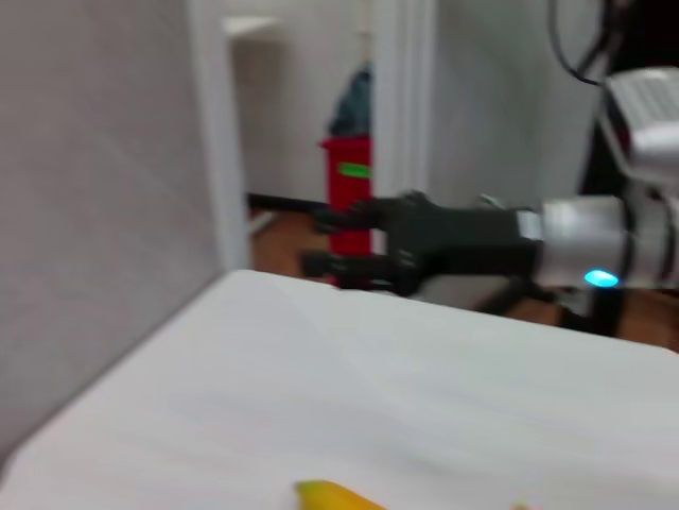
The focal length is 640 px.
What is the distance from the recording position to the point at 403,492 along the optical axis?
1.814 feet

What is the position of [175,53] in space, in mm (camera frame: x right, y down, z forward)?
(-174, -227, 723)

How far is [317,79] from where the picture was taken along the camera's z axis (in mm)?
2166

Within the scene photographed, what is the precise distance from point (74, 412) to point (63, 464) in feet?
0.237

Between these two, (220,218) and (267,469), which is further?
(220,218)

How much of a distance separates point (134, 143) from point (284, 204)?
181.1 centimetres

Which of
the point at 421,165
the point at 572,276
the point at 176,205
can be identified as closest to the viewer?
the point at 572,276

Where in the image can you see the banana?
(334, 495)

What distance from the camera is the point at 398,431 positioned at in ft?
2.021

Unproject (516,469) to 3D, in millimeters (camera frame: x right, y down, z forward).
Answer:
(160, 184, 569)

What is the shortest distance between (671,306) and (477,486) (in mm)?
1673

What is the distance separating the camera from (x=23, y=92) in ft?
1.856

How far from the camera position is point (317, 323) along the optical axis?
78.2 cm

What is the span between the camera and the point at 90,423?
650 mm

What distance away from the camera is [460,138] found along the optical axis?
1527 mm

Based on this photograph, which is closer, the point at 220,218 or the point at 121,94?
the point at 121,94

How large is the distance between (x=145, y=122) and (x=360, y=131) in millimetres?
1055

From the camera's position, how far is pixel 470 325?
759 millimetres
